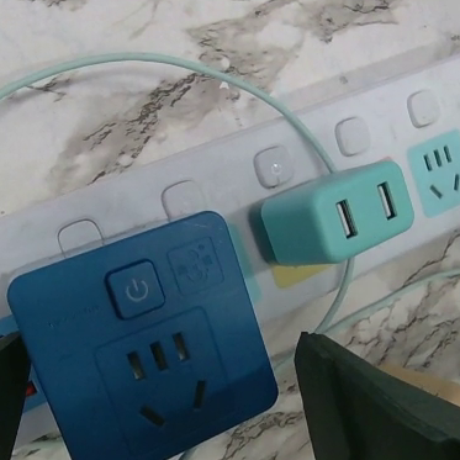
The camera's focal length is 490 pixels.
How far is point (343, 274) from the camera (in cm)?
21.3
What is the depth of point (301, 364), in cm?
15.0
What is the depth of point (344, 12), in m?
0.241
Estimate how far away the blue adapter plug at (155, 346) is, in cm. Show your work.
Actual span ≈ 5.7 cm
Edge pixels: (44, 389), (253, 310)
Span in pixels = sqrt((253 - 44)^2 + (389 - 310)^2) = 223 px
Distance from the camera = focal length * actual span / span in pixels = 490 * 5.7 / 223 = 12.5 cm
